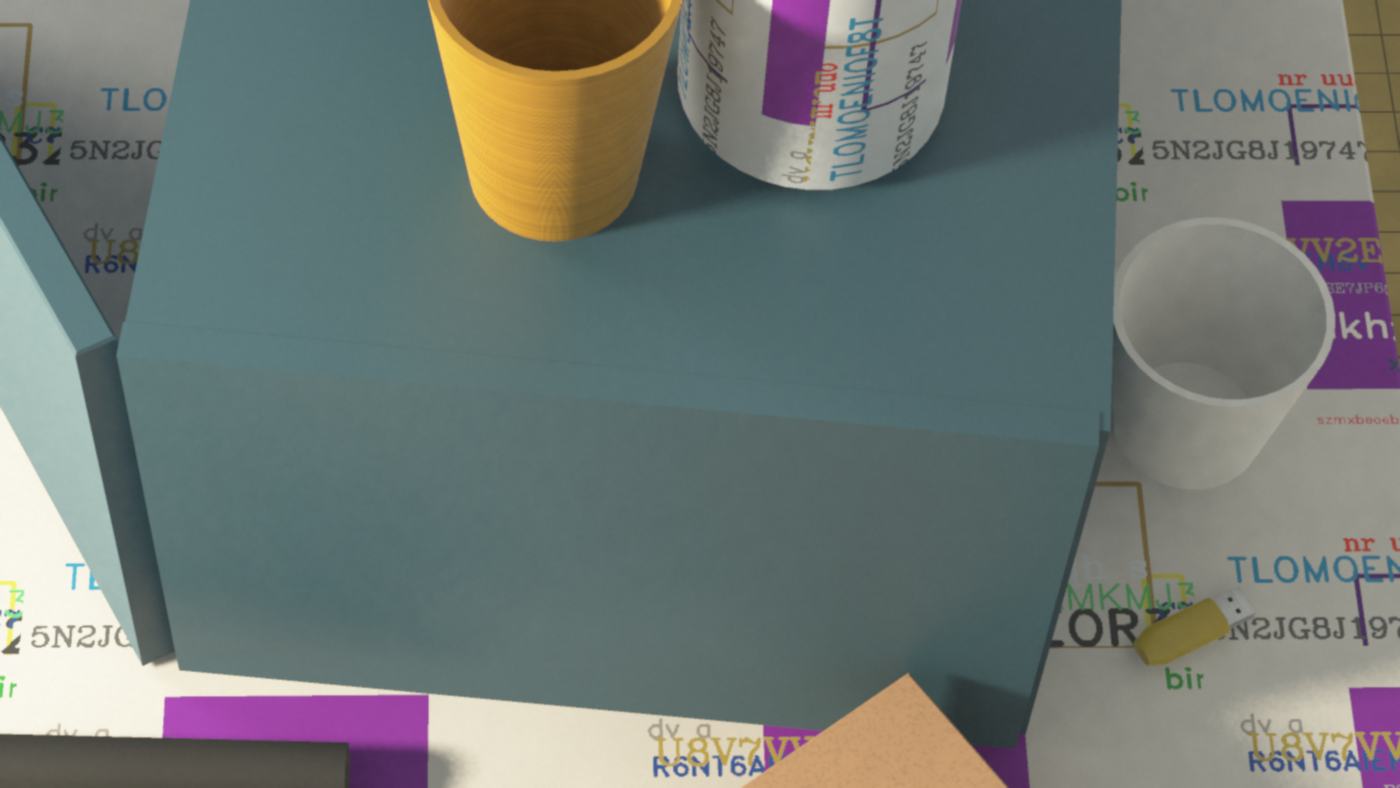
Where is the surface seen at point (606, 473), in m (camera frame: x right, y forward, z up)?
(-0.029, 1.087, -0.025)

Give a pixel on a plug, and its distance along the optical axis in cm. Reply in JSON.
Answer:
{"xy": [1193, 627], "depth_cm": 124.8}

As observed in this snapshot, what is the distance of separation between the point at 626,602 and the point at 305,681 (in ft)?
0.460

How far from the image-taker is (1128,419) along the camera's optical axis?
1266 mm

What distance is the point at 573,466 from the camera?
1085mm

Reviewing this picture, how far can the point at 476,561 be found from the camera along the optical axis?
1144 millimetres

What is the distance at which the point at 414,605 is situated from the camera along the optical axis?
46.26 inches

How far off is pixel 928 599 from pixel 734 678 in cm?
9.3

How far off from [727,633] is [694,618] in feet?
0.047

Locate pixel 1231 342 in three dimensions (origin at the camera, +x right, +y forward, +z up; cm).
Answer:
(19.9, 129.7, 1.9)

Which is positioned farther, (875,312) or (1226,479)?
(1226,479)

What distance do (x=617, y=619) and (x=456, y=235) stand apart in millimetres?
163

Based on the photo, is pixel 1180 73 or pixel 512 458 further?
pixel 1180 73

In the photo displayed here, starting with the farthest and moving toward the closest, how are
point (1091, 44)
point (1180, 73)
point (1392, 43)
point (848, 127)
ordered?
point (1392, 43) > point (1180, 73) > point (1091, 44) > point (848, 127)

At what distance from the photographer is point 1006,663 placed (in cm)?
117.5

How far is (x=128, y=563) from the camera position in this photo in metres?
1.167

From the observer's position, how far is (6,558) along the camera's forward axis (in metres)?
1.254

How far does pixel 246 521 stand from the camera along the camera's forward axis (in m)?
1.134
